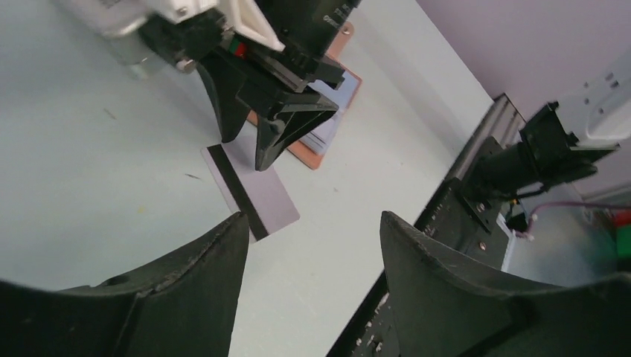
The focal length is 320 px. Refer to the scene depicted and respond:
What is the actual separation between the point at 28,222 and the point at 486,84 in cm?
79.1

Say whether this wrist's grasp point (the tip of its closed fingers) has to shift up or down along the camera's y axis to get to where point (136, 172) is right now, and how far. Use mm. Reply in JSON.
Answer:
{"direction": "up", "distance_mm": 23}

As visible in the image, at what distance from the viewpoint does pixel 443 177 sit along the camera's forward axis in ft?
1.406

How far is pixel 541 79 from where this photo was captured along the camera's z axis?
64.6cm

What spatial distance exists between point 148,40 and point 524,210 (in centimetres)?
57.2

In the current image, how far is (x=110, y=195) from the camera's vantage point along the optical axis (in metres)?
0.205

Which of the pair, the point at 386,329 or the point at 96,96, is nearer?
the point at 96,96

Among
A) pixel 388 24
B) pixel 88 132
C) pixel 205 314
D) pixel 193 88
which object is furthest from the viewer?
pixel 388 24

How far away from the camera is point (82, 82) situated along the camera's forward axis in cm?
22.3

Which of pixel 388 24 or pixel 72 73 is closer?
pixel 72 73

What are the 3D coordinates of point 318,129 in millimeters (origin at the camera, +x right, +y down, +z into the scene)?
(2, -49, 309)

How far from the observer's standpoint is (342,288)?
27.2cm

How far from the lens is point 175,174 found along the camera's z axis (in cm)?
23.3

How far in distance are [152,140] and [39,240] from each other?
0.092 meters

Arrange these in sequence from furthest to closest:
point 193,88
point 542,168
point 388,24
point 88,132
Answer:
point 388,24, point 542,168, point 193,88, point 88,132

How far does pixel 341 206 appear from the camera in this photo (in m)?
0.309

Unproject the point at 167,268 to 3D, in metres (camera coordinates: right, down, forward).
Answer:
(-0.039, 0.023, 0.082)

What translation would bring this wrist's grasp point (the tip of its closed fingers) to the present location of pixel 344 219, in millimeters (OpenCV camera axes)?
(28, 20, 155)

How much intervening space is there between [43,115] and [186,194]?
0.099m

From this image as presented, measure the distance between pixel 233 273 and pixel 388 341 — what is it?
0.208 m

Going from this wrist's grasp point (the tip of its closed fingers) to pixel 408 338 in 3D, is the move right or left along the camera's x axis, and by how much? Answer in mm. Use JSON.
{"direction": "right", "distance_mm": 31}

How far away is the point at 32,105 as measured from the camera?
20.1cm

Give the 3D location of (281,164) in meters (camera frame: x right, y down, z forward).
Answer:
(-0.032, -0.014, 0.290)

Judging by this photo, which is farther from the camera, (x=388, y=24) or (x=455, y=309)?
(x=388, y=24)

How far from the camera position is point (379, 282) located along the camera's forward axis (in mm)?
298

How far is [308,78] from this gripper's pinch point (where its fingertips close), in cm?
6.5

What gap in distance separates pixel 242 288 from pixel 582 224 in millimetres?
711
